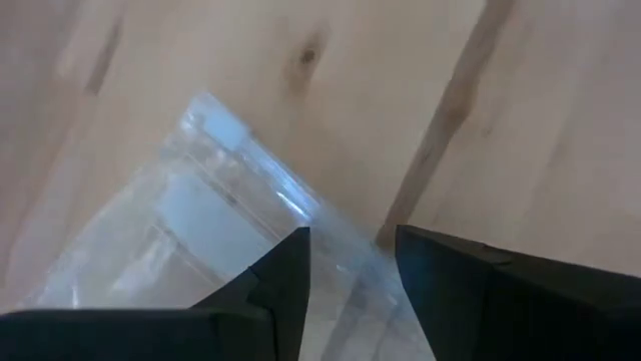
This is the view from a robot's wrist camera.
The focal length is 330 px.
distance from camera to point 121,32:
11.7 cm.
depth reading for point 359,246:
11.5 cm.
point 448,70 depth:
11.4 cm.
viewer distance to point 20,97:
11.7 cm.
point 126,202 distance to camera:
11.7 cm.
depth at point 553,146:
11.4 cm.
